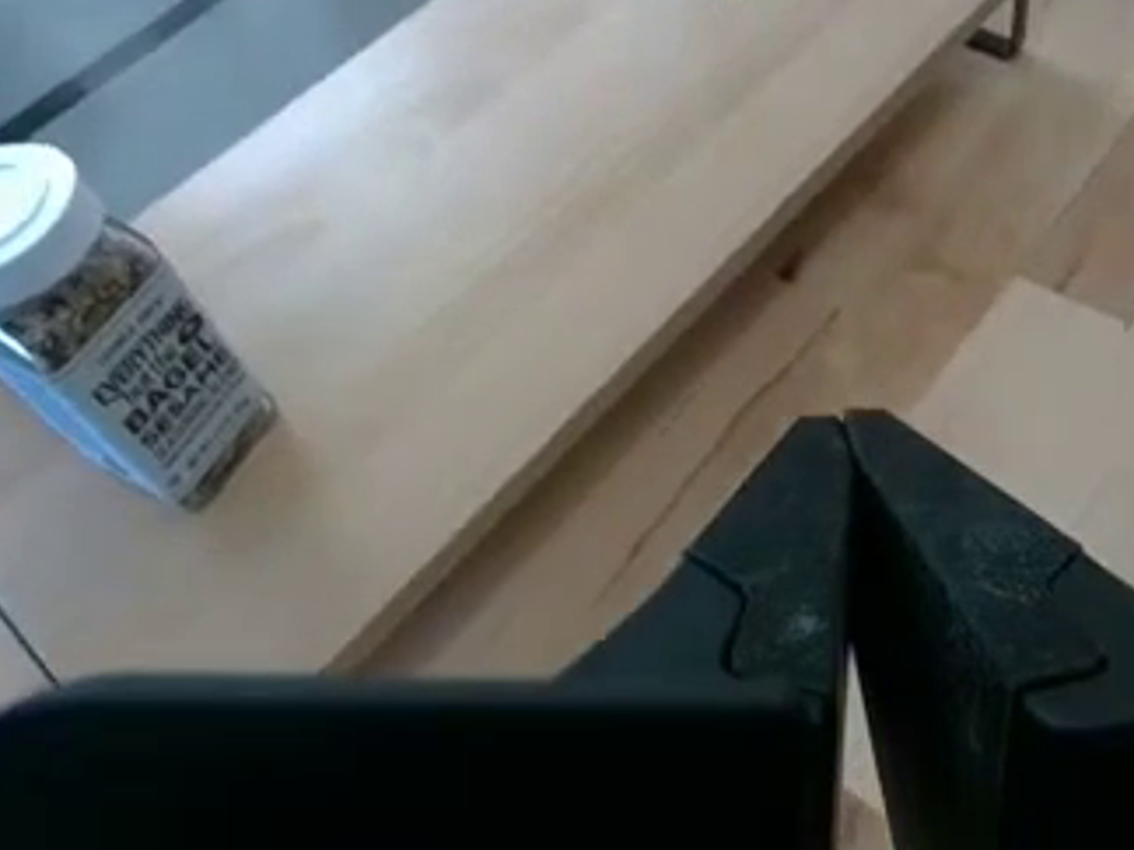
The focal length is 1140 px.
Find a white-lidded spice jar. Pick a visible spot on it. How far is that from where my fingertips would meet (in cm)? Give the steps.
Where the fingertips would meet: at (830, 468), depth ≈ 11.0 cm
White-lidded spice jar: at (54, 281), depth ≈ 26.3 cm
Ahead = object depth - fingertip depth = 26.3 - 11.0 = 15.3 cm
Right of the fingertips ≈ -16.7 cm
Down from the fingertips ≈ -1.6 cm
Distance = √(ahead² + right² + down²) = √(15.3² + (-16.7)² + (-1.6)²) = 22.7 cm
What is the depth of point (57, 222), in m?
0.261
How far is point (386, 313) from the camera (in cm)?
37.0
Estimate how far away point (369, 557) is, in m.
0.315
